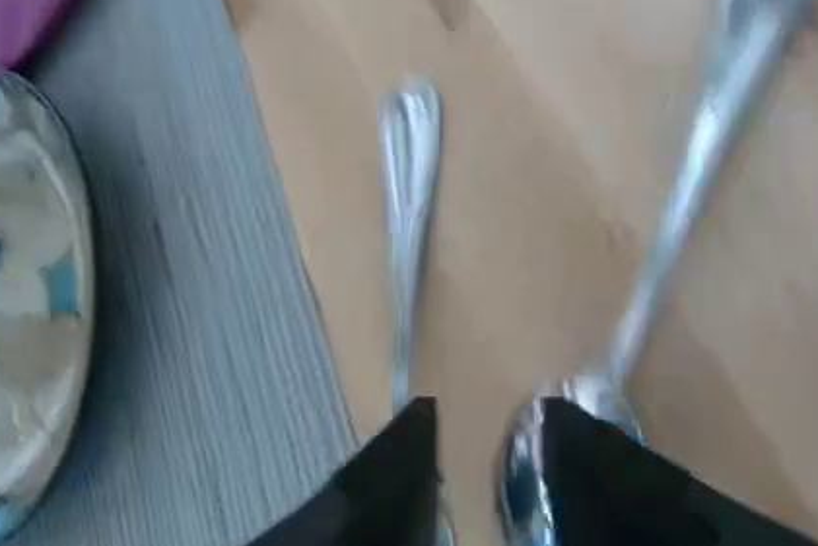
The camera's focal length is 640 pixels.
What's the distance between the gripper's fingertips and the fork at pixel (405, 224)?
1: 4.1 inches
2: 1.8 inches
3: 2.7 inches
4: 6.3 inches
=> 1: 4.1 inches
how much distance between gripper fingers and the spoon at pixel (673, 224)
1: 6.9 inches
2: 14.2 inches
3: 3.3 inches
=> 3: 3.3 inches
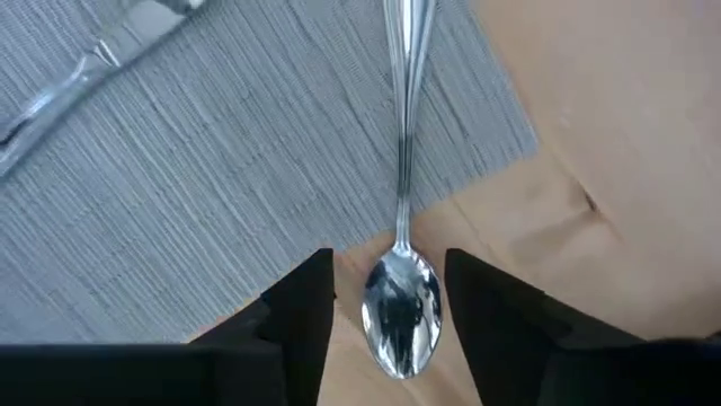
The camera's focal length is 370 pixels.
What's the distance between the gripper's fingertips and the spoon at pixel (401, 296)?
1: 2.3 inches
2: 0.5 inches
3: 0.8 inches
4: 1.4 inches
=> 1: 2.3 inches
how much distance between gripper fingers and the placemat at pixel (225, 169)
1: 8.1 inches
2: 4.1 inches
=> 2: 4.1 inches
